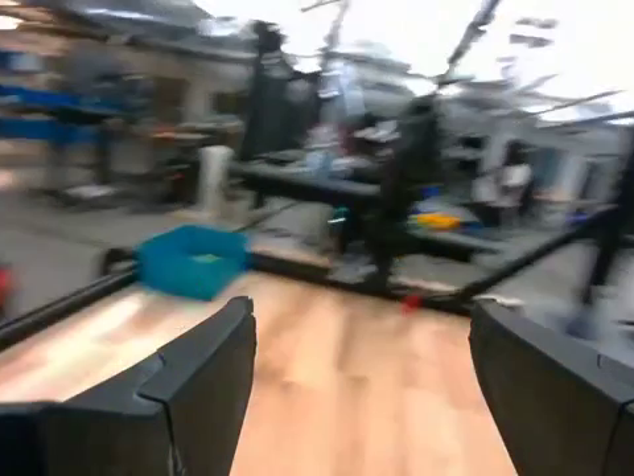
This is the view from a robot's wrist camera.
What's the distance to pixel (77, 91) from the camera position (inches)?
It's 168.9 inches away.
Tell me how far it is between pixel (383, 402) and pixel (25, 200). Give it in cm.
Best guess: 465.2 centimetres.
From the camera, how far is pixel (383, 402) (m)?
I'd estimate 0.447 metres.
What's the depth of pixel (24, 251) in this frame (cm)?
Roughly 286.3 centimetres.
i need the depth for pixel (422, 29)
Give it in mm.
It's roughly 3127 millimetres from the lens.
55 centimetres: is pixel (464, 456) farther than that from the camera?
No.
